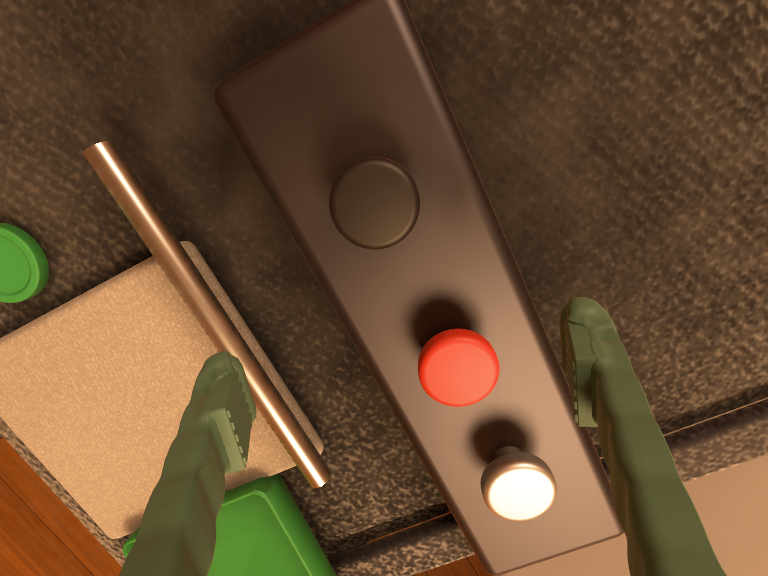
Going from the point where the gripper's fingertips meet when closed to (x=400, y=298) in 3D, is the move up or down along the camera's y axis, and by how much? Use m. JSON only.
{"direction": "up", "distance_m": 0.023}

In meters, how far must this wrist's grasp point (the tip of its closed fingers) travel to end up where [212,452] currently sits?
0.076

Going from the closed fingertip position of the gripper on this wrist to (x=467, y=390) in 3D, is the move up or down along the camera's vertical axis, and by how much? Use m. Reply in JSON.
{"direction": "down", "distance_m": 0.026}

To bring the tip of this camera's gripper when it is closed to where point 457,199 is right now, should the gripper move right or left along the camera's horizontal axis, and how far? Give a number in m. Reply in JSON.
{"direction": "right", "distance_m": 0.033}

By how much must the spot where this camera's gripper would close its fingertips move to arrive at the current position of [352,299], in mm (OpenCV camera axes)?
(-25, -23, 76)

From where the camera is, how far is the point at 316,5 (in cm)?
23.4

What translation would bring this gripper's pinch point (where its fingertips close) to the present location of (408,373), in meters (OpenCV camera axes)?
(0.009, 0.023, 0.090)

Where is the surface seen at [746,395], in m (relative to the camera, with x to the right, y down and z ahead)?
(0.258, 0.077, 0.305)

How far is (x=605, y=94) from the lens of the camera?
9.57 inches

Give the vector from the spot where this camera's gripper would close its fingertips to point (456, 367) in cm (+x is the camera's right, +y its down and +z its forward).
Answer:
(3.2, 1.3, 5.4)

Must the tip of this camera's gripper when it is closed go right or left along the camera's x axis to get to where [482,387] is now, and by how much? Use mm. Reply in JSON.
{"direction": "right", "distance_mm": 47}

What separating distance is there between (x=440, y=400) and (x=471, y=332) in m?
0.041

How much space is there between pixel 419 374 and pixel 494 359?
0.041 meters

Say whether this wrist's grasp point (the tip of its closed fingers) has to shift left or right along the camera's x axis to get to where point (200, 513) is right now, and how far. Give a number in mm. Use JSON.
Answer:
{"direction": "left", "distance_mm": 53}

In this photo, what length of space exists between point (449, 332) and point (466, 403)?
0.041m

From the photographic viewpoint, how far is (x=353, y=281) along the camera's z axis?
246 millimetres

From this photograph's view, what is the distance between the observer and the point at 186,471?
0.115 metres

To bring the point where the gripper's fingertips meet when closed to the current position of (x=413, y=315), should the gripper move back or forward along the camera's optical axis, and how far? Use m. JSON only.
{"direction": "forward", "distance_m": 0.078}

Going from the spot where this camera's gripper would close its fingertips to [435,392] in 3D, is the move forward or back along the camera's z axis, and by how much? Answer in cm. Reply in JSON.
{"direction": "forward", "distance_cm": 5.9}

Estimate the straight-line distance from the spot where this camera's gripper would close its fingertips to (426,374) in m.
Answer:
0.061
